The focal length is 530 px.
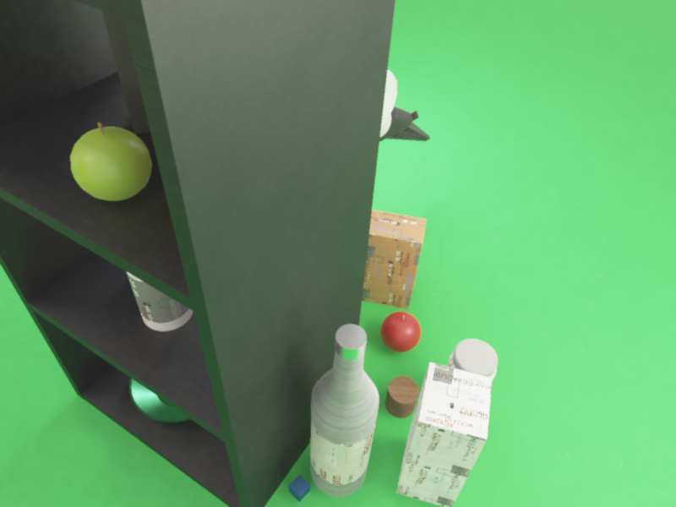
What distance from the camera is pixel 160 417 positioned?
73.2cm

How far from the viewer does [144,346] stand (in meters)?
0.59

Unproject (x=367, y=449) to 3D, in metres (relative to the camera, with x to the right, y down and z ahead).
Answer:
(0.035, 0.232, 0.633)

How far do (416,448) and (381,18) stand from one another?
1.487 feet

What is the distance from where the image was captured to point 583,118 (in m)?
1.41

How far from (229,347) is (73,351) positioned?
0.41m

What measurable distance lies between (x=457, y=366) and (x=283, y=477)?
274mm

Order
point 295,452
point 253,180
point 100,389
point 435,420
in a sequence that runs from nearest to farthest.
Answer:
point 253,180 → point 435,420 → point 295,452 → point 100,389

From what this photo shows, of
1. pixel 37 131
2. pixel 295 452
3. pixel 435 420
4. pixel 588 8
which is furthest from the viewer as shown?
pixel 588 8

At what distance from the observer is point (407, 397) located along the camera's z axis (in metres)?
0.76

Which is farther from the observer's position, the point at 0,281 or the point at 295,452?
the point at 0,281

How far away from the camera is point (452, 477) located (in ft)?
2.08

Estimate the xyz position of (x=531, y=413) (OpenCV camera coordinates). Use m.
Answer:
(0.288, 0.239, 0.797)

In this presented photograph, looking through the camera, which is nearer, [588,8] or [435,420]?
[435,420]

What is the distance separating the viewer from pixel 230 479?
0.70m

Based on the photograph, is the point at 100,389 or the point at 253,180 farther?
the point at 100,389

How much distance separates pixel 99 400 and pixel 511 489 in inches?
23.16

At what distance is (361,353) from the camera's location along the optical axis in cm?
51.6

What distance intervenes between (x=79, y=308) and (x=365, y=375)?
0.34m

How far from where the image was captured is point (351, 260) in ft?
1.92

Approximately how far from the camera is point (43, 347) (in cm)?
84.4

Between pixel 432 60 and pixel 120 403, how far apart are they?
131.8cm

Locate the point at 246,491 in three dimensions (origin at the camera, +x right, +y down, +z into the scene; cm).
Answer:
(-10.3, 26.8, 60.1)
